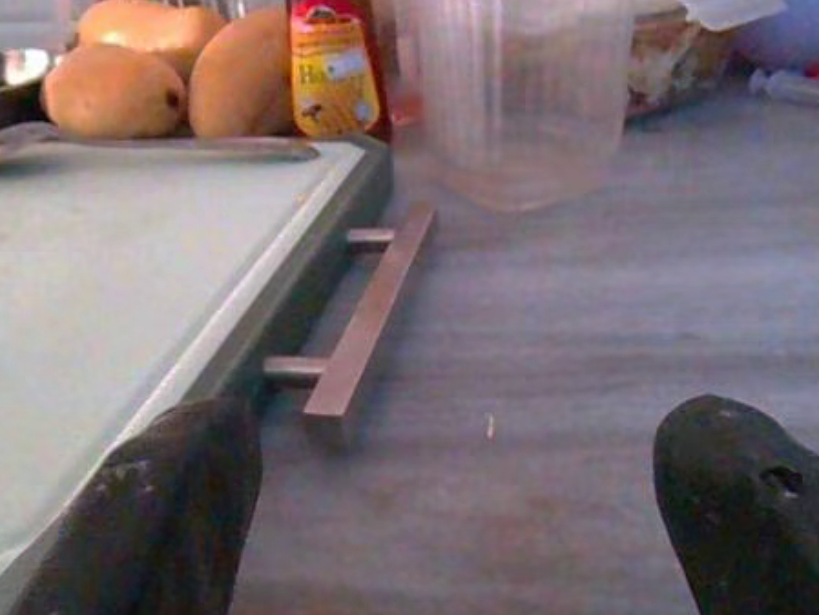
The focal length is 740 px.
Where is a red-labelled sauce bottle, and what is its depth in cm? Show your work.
Position in the image: (332, 59)
Endpoints: (291, 53), (379, 48)
Size in the image = √((379 - 291)² + (53 - 48)²) = 88 px
Physical size ≈ 4.3 cm
Depth = focal length × physical size / size in the image = 740 × 4.3 / 88 = 36.2 cm
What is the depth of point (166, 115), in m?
0.379
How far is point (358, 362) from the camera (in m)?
0.206
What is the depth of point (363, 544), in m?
0.167
